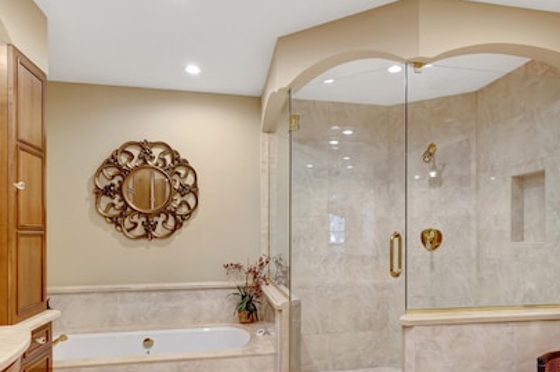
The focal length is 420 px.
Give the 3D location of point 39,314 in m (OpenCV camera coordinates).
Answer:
(-1.30, 0.71, 2.32)

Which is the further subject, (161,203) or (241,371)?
(161,203)

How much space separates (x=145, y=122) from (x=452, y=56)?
2.71 meters

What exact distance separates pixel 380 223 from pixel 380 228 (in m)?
0.05

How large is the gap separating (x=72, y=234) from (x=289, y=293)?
2060 millimetres

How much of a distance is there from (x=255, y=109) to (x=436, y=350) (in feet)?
9.20

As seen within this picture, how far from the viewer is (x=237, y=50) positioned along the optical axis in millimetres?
3105

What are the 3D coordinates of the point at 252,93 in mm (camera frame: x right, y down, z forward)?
(-244, -861, 4071)

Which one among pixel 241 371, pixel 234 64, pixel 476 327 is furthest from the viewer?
pixel 234 64

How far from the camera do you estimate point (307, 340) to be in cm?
323

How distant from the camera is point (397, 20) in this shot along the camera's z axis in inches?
91.5

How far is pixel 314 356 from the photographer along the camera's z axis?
327 cm

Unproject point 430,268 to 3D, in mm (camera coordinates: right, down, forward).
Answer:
(1064, 584, 2796)

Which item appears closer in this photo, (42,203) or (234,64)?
(42,203)

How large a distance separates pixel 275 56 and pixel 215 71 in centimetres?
70

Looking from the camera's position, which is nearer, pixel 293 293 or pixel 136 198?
pixel 293 293

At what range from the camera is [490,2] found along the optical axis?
2299 mm

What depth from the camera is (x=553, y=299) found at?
2.40m

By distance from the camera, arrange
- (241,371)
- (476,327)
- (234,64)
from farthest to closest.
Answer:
(234,64)
(241,371)
(476,327)

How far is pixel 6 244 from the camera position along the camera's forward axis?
81.9 inches

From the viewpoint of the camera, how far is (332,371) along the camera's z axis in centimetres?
334

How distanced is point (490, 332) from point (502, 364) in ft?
0.65

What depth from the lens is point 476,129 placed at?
312 cm
